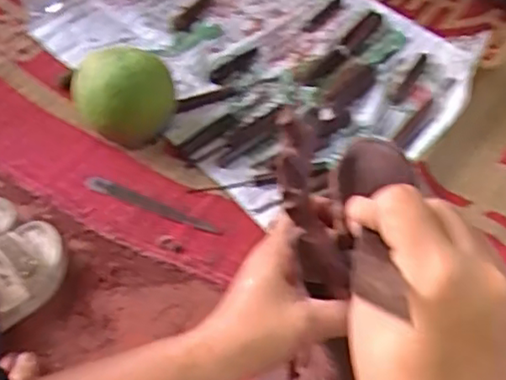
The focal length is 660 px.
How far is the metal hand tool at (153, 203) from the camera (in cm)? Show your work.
Edge pixels: (85, 179), (221, 231)
True size across the line of sight ≈ 19.6 cm
Size in pixels = √((221 − 85)² + (231 − 179)²) = 146 px
Depth = focal length × true size / size in pixels = 660 × 19.6 / 146 = 88.6 cm
